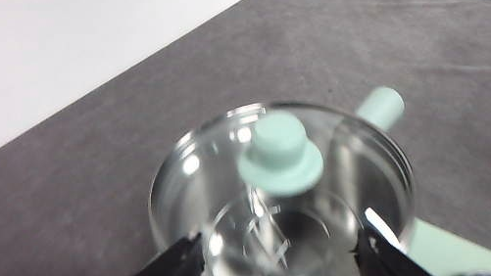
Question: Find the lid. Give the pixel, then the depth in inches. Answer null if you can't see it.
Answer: (279, 158), 9.5 inches

